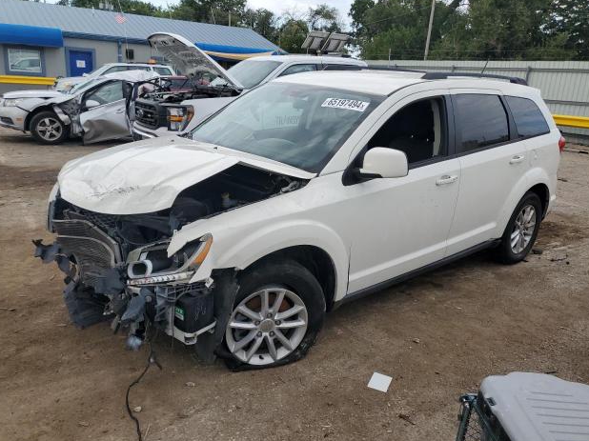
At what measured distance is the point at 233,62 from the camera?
29216mm

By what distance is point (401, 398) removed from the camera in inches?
127

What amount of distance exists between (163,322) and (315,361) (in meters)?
1.13

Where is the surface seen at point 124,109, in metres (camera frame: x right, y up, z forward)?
(-3.76, 2.47, 11.50)

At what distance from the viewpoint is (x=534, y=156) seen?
5.10 metres

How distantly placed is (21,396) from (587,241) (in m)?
6.27

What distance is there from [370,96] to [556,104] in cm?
1692

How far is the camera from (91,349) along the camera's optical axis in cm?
355

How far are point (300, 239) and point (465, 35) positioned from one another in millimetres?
45322

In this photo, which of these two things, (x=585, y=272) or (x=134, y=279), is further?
(x=585, y=272)

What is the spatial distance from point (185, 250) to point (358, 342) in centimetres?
158

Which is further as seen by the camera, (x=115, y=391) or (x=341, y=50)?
(x=341, y=50)

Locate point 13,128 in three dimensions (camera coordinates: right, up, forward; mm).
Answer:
(-6286, 2070, 11658)

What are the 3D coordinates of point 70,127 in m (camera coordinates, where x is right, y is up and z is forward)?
(-5.11, 2.13, 11.84)

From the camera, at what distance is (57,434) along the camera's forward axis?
9.05ft

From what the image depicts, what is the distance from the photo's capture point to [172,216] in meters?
3.12

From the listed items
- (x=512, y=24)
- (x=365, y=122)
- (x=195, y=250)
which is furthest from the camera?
(x=512, y=24)

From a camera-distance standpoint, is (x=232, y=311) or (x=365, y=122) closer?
(x=232, y=311)

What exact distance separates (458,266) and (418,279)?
27.4 inches

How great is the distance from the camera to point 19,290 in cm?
437

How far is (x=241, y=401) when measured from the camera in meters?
3.07

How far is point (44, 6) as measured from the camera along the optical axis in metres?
30.4

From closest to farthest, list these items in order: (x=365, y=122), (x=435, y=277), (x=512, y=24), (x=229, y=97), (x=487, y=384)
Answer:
(x=487, y=384) → (x=365, y=122) → (x=435, y=277) → (x=229, y=97) → (x=512, y=24)
